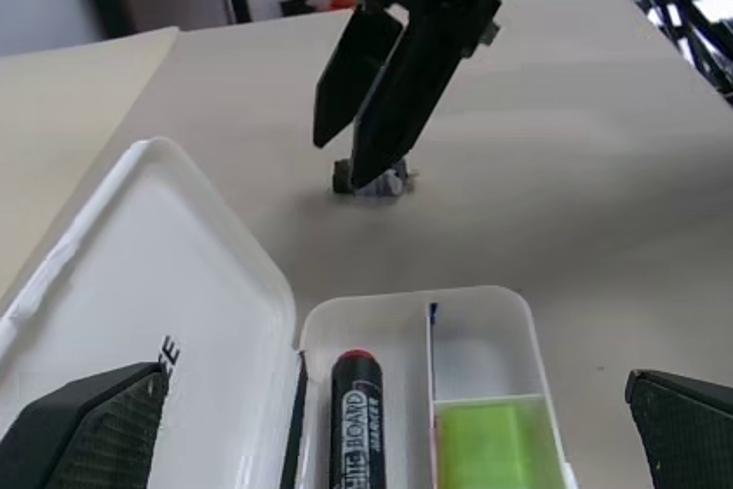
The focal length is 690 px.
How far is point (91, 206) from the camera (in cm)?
16.9
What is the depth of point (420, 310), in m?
0.271
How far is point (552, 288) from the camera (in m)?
0.277
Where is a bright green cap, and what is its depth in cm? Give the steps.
Position in the image: (486, 439)
Opposite edges: (440, 451), (534, 447)
Span in the image = sqrt((534 - 440)^2 + (451 - 447)^2) = 94 px
Actual span: about 2.9 cm
Depth = focal length * actual span / span in the image = 690 * 2.9 / 94 = 21.3 cm
